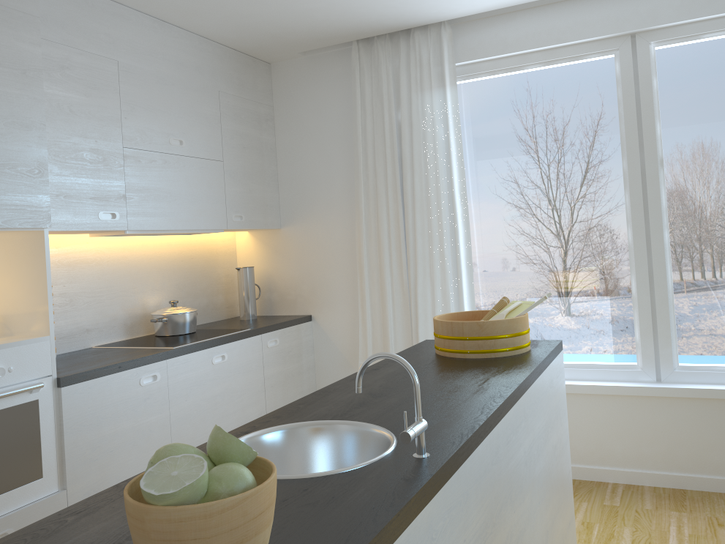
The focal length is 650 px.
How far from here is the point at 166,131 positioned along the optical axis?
3488 millimetres

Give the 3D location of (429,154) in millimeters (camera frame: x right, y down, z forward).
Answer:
(404, -715, 3893)

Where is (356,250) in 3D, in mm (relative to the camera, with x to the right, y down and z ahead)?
(-38, -138, 4174)

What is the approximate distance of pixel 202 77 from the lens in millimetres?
3772

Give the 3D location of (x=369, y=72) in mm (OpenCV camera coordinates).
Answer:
(42, -1274, 4079)

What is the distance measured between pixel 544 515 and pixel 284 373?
220 centimetres

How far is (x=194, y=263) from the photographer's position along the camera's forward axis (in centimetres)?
425

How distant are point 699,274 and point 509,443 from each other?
2.22 m

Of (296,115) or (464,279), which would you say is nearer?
(464,279)

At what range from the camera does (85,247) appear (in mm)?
3468

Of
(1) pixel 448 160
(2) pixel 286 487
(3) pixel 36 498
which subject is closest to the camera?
(2) pixel 286 487

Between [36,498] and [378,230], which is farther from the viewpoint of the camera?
[378,230]

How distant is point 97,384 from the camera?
9.14 ft

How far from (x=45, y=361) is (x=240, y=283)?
6.13 ft

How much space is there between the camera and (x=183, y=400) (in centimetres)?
326

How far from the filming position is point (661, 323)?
139 inches

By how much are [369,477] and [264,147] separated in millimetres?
3366

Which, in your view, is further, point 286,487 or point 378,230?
point 378,230

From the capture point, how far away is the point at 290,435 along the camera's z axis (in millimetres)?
1669

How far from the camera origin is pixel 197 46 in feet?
12.3

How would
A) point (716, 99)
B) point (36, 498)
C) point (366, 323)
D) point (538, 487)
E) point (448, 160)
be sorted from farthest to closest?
point (366, 323), point (448, 160), point (716, 99), point (36, 498), point (538, 487)

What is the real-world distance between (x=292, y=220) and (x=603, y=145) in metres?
2.05

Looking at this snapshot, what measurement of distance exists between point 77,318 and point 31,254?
0.86 meters
